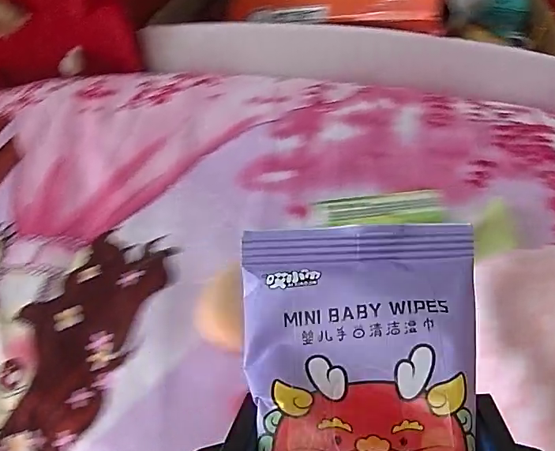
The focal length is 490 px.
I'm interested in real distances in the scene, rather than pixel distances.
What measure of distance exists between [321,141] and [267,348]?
0.813 ft

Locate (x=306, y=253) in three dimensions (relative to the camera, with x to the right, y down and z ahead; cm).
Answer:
(0.7, 0.7, 12.3)

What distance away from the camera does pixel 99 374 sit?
22.9 cm

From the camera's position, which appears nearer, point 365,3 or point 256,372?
point 256,372

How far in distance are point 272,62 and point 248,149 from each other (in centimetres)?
13.0

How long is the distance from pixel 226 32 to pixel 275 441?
1.301 feet

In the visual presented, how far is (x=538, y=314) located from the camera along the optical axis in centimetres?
20.0

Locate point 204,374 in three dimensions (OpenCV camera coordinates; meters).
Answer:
(-0.037, 0.070, 0.225)

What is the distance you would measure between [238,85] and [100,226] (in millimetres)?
175

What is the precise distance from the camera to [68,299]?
0.263 meters

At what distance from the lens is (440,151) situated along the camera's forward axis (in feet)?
1.080

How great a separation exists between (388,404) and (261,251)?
2.05 inches

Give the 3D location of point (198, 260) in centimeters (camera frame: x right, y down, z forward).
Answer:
(-4.5, 1.9, 27.5)

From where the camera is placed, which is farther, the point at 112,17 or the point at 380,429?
the point at 112,17

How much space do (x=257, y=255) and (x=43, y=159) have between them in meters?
0.300

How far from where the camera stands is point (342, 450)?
0.304ft

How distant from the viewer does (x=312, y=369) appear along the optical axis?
0.344ft

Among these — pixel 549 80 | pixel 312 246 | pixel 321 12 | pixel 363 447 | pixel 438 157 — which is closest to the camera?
pixel 363 447

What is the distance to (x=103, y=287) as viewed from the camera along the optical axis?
10.52 inches

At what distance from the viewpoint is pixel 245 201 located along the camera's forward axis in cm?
30.5

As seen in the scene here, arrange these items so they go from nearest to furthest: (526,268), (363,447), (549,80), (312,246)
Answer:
(363,447)
(312,246)
(526,268)
(549,80)

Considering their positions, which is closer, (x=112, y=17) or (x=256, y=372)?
(x=256, y=372)

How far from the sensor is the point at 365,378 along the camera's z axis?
0.333 feet
